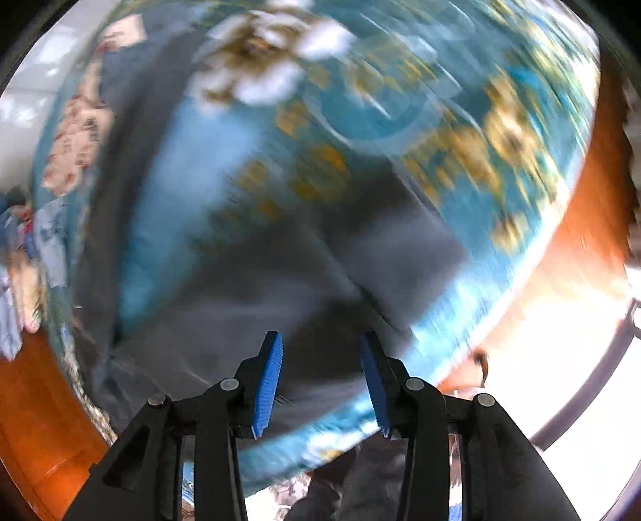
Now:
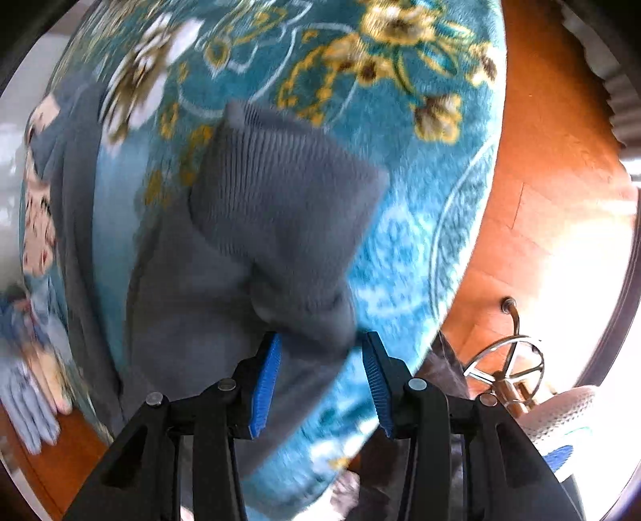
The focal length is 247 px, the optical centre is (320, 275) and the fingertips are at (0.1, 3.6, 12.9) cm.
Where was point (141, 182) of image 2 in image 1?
[237, 162]
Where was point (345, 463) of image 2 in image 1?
[333, 455]
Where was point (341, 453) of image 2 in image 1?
[335, 446]
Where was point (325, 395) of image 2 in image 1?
[352, 396]
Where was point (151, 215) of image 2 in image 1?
[242, 199]
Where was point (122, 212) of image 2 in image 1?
[200, 179]
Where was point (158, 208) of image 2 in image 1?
[253, 196]
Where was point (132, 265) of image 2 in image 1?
[197, 235]
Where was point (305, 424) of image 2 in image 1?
[321, 417]
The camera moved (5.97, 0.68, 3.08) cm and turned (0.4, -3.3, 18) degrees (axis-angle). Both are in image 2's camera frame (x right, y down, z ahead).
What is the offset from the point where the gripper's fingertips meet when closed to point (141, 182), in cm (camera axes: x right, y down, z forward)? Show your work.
Match in image 1: (237, 162)
Lens distortion: too large to triangulate
Depth: about 14.3 cm
Right of the camera: about -13.8 cm
Down from the camera: about -7.1 cm
From the fingertips = (right, down, depth) - fingertips = (-13.8, -7.1, 14.3) - (0.1, 3.6, 12.9) = (-13.9, -10.7, 1.4) cm
Between the fingers? no
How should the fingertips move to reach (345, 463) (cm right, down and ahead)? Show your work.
Match in image 1: (333, 455)
Lens distortion: too large to triangulate
Depth: about 16.4 cm
Right of the camera: about 2.1 cm
Down from the camera: about 16.0 cm
From the fingertips = (right, down, depth) - fingertips = (2.1, 16.0, 16.4) - (0.1, 3.6, 12.9) = (2.0, 12.4, 3.5) cm
Between the fingers? no
